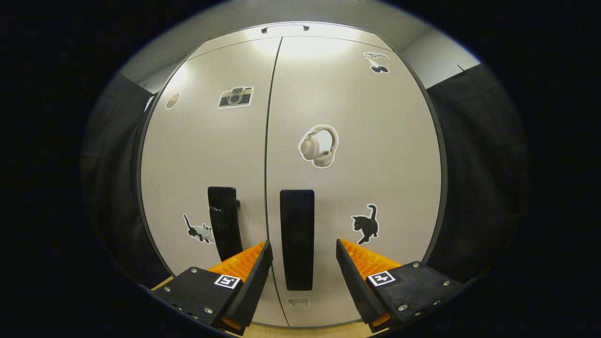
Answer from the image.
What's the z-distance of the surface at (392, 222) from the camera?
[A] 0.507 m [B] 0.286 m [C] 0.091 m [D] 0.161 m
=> D
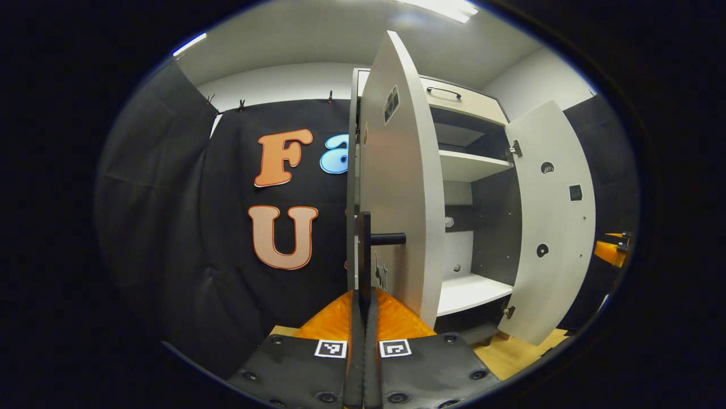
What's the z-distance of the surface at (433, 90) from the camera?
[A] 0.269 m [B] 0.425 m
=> B
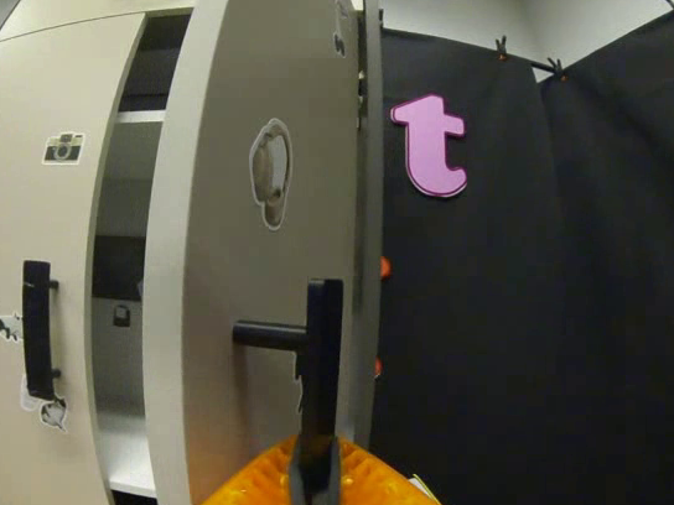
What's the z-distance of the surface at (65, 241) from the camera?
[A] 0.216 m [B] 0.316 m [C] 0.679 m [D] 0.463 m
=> B
